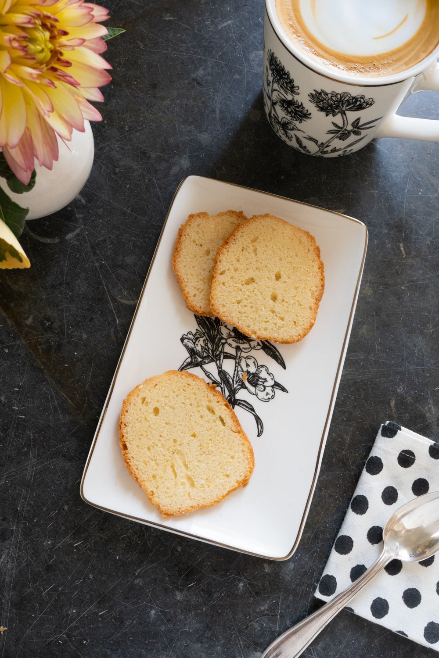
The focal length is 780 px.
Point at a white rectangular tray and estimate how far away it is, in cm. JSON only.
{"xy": [280, 418], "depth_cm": 46.8}
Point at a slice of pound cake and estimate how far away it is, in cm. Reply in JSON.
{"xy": [184, 443], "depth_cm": 46.2}
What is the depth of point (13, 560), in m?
0.470
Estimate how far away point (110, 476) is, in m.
0.461
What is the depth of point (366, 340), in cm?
48.8
